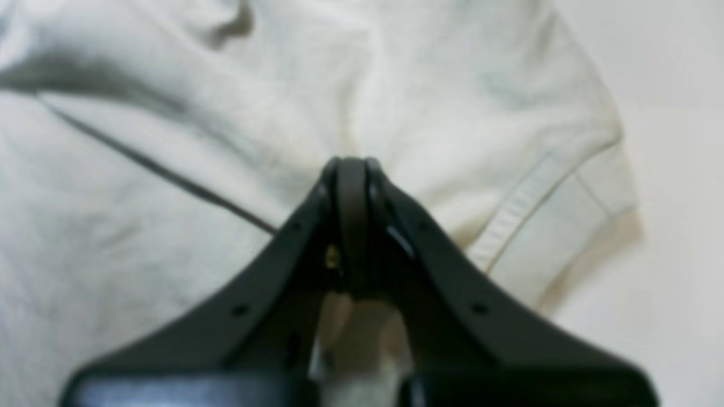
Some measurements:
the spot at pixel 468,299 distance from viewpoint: 0.06 m.
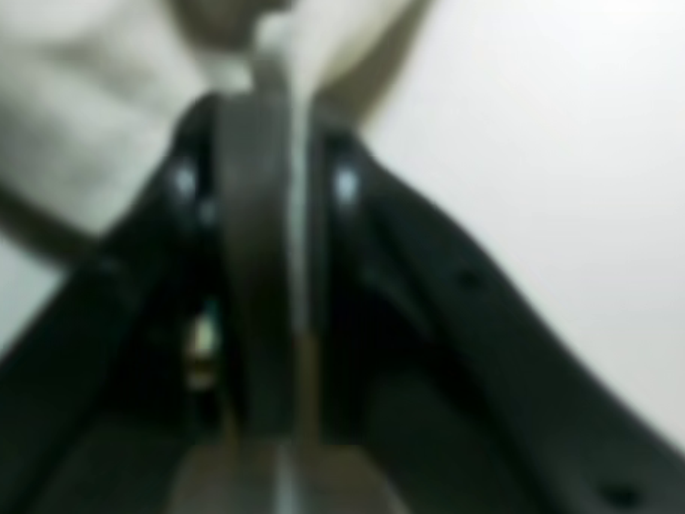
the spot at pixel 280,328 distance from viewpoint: 0.10 m.
